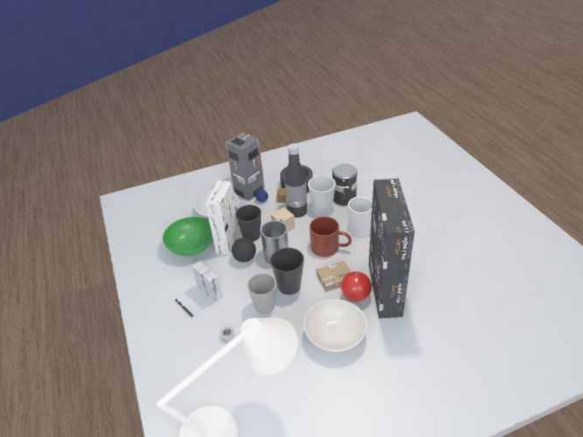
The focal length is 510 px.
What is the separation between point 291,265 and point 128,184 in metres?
1.70

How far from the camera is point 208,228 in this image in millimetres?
1463

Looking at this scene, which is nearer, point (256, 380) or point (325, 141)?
point (256, 380)

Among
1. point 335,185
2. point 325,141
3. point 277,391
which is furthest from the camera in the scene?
point 325,141

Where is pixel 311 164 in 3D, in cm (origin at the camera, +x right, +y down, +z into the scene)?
(6.6, -18.3, 172.4)

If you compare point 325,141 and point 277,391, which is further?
point 325,141

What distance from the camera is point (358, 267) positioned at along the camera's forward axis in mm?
1354

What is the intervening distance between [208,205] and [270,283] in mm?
256

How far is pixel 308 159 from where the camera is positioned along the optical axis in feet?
5.74

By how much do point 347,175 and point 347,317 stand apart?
448 mm

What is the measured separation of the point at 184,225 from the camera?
4.849 ft

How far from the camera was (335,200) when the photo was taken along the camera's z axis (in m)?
1.55

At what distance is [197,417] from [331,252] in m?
0.55

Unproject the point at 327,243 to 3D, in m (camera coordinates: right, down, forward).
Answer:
(0.096, 0.066, 1.357)

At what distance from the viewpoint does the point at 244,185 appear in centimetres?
156.3

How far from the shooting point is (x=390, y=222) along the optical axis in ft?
3.49

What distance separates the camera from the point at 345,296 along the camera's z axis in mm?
1247

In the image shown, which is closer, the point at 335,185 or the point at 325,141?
the point at 335,185

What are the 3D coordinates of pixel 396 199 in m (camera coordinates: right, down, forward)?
(0.229, -0.041, 1.117)

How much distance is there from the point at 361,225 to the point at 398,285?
0.991ft

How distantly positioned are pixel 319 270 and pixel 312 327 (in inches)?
7.03

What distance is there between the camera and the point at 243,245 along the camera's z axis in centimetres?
135.1

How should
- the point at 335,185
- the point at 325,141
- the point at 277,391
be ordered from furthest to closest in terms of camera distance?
the point at 325,141, the point at 335,185, the point at 277,391
